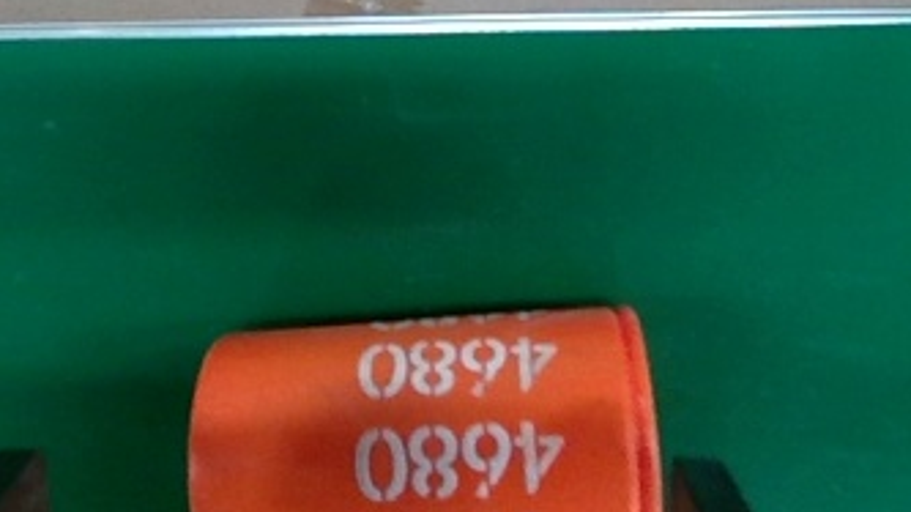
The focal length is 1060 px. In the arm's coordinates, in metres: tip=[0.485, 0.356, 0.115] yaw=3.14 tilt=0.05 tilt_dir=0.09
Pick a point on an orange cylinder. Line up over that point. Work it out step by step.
Orange cylinder: at (452, 444)
Spot straight below the gripper: (381, 434)
Gap right in the image ~ 0.012 m
Gap up in the image ~ -0.001 m
Image right, in the arm's axes = (cos(yaw), sin(yaw)) = (cos(3.14), sin(3.14)) = (-1.000, 0.002)
Image up, in the arm's axes = (-sin(yaw), cos(yaw)) = (-0.002, -1.000)
Move = gap right * image right + gap up * image up = 0.012 * (-1.000, 0.002) + (-0.001) * (-0.002, -1.000) = (-0.012, 0.001) m
Target = tip + move = (0.485, 0.356) + (-0.012, 0.001) = (0.473, 0.357) m
Distance to move = sqrt((-0.012)**2 + 0.001**2) = 0.012 m
Lined up before moving (within 0.02 m)? 0.012 < 0.02, so yes
